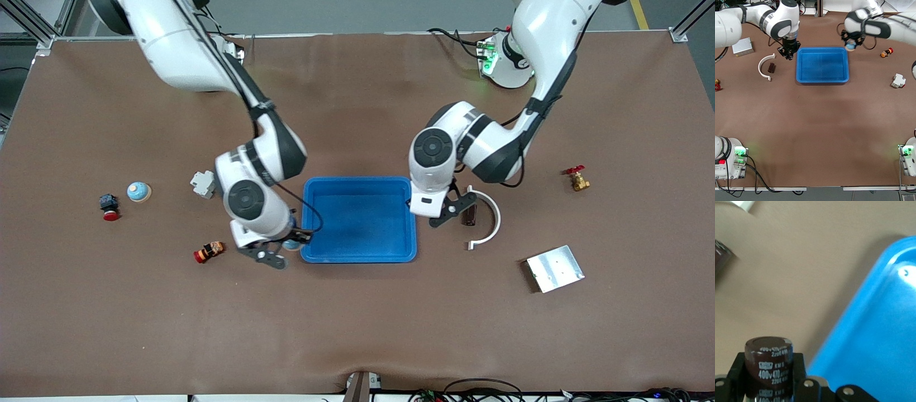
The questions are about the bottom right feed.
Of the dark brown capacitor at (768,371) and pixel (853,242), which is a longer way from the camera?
pixel (853,242)
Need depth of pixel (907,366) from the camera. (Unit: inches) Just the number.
11.3
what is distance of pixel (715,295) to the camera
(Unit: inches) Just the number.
11.3
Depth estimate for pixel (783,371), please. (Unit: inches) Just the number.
5.3
